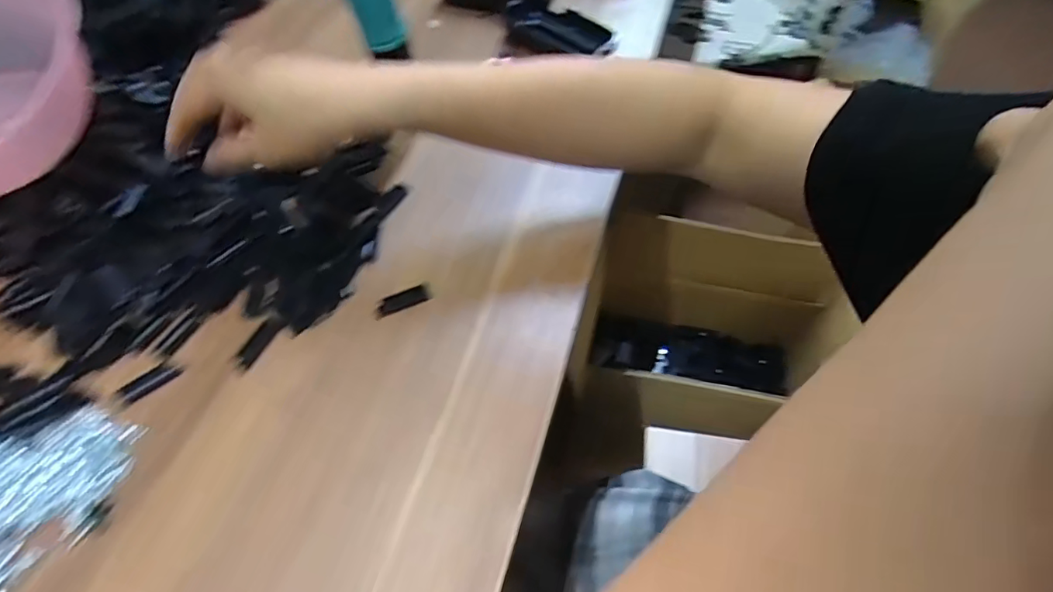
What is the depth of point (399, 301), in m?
0.339
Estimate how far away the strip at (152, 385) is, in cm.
31.1
